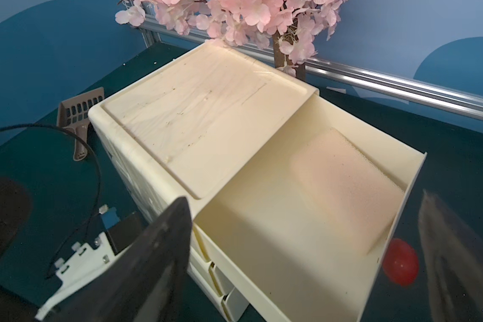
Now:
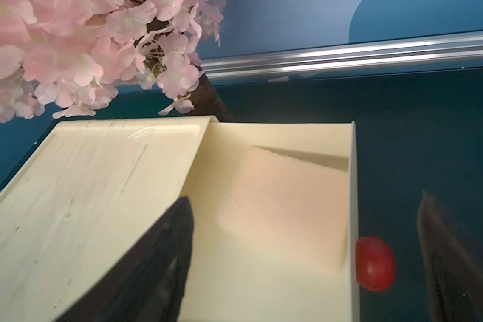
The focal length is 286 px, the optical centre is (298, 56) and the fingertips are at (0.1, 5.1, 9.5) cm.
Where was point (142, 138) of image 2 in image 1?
[263, 77]
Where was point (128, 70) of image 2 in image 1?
[273, 28]
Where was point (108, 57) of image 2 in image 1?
[273, 13]
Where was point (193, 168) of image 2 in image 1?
[293, 116]
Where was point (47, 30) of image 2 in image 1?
out of view
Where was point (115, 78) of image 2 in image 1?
[269, 29]
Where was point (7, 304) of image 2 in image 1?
[161, 127]
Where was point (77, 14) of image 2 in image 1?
out of view
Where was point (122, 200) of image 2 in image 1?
[241, 109]
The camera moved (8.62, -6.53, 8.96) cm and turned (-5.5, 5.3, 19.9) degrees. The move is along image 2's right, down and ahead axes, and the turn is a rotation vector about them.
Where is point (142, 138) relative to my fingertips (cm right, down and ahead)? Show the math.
Match in image 1: (263, 77)
Lens distortion: small
Without the rotation = (263, 77) rotated by (5.5, -5.3, -19.9) degrees = (241, 65)
Shift in x = 241 - 142 = 99 px
Pixels from centre = 241 - 298 = -57 px
Depth = (focal length * move right - pixels from centre * move ahead) / shift = (286 * 8.62 - (-57) * 8.96) / 99 = (2465.32 - (-510.72)) / 99 = 2976.04 / 99 = 30.1 cm
Right of the camera: about -16.5 cm
Down from the camera: about 8.0 cm
Offset = (right, down, depth) - fingertips = (-16.5, 8.0, 30.1) - (0.1, 5.1, 9.5) = (-16.6, 2.9, 20.6) cm
Is that point where the fingertips would close? no
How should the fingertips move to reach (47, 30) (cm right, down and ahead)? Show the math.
Match in image 1: out of view, so can't triangulate
Estimated depth: about 20.3 cm
Right of the camera: about -17.9 cm
Down from the camera: about -1.7 cm
Offset = (right, down, depth) - fingertips = (-17.9, -1.7, 20.3) - (0.1, 5.1, 9.5) = (-18.0, -6.8, 10.8) cm
Is that point where the fingertips would close? no
